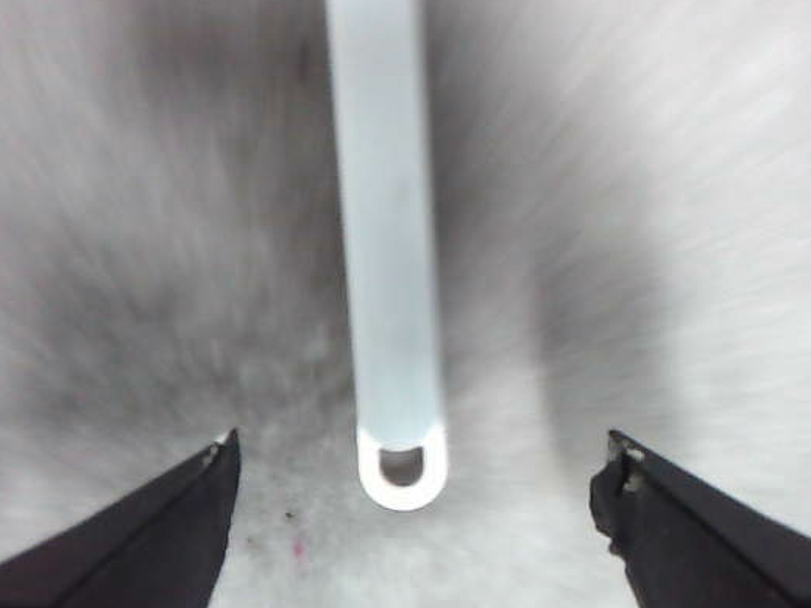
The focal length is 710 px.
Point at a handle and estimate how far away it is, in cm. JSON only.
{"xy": [379, 219], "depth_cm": 16.4}
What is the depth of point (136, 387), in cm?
15.6
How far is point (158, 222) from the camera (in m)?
0.16
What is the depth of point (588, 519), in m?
0.17
